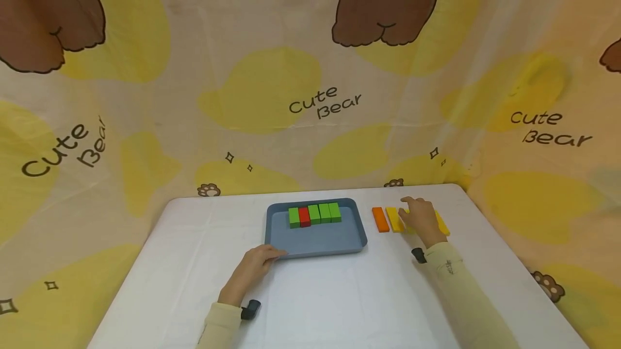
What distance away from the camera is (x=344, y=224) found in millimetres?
679

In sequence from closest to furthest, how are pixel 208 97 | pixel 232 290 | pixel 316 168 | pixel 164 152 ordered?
pixel 232 290, pixel 208 97, pixel 164 152, pixel 316 168

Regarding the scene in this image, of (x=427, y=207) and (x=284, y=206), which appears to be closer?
(x=427, y=207)

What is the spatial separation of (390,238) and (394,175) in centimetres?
24.4

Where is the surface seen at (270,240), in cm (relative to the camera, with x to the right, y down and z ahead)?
(-12.4, 20.9, 65.1)

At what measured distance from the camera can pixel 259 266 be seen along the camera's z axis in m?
0.51

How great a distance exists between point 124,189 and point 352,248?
0.60m

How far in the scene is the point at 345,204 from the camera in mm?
712

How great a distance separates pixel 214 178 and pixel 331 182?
0.39 m

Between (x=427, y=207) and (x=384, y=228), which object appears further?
(x=384, y=228)

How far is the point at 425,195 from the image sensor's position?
79.8 cm

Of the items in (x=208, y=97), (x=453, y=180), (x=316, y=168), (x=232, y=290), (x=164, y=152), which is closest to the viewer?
(x=232, y=290)

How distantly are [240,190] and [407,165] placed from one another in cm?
57.5

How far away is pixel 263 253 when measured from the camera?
1.702 ft

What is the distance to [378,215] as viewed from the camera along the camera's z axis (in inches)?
27.83

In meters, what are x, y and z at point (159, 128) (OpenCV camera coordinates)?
(-0.381, -0.125, 0.566)

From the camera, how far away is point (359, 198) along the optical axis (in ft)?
2.62

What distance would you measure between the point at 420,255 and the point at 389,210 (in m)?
0.20

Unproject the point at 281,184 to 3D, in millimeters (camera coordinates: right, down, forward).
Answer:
(-113, 41, 793)

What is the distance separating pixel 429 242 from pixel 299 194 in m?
0.43

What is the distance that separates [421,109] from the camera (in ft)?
2.04

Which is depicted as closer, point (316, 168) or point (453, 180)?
point (316, 168)

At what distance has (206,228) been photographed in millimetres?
678
